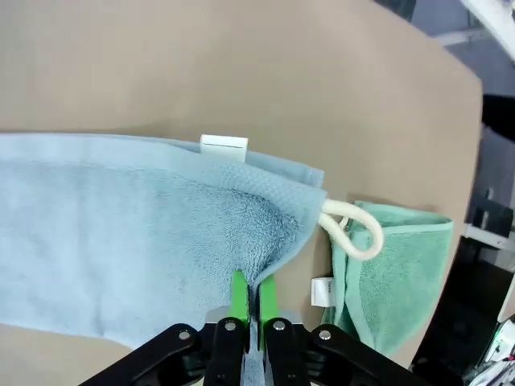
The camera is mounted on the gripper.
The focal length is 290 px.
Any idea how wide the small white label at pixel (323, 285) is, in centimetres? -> about 2.3 centimeters
